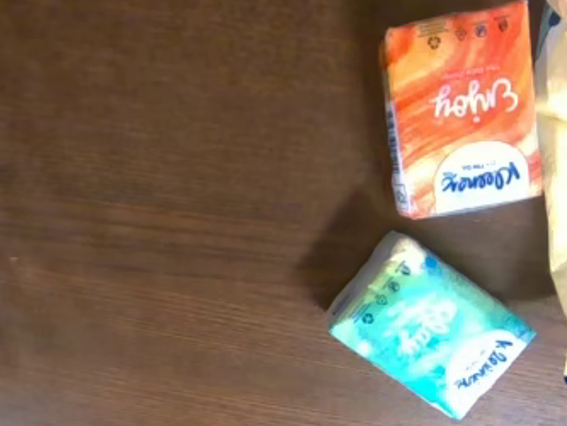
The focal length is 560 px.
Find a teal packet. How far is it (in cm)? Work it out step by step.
Location: (416, 319)
Endpoints: (356, 276), (498, 377)
Size in the image = √((498 - 356)² + (377 - 276)²) = 174 px
Actual size ≈ 7.5 cm
Distance = focal length × actual size / size in the image = 560 × 7.5 / 174 = 24.1 cm
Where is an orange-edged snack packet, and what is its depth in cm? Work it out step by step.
Location: (458, 55)
Endpoints: (388, 116), (534, 103)
Size in the image = √((534 - 388)² + (116 - 103)²) = 147 px
Actual size ≈ 5.4 cm
Distance = focal length × actual size / size in the image = 560 × 5.4 / 147 = 20.6 cm
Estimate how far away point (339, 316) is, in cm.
24.4
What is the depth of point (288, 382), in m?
0.278
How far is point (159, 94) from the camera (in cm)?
24.9
